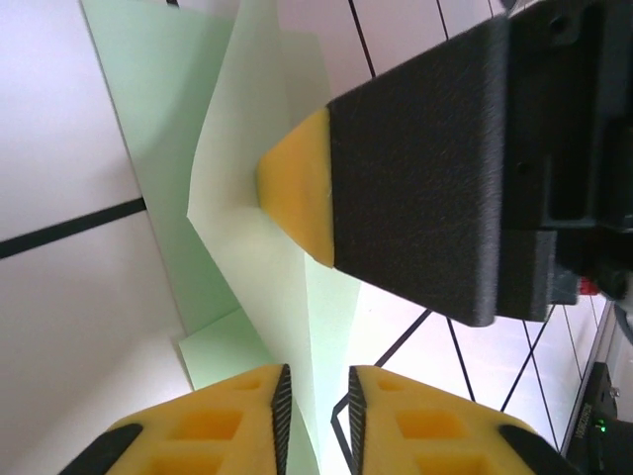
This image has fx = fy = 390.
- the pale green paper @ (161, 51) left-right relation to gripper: Left
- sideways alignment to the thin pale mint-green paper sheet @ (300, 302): Left: 0.7 centimeters
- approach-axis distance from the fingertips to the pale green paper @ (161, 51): 6.5 centimeters
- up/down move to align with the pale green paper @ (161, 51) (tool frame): Up: 7.1 centimeters
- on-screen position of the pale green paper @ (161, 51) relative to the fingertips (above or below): Above
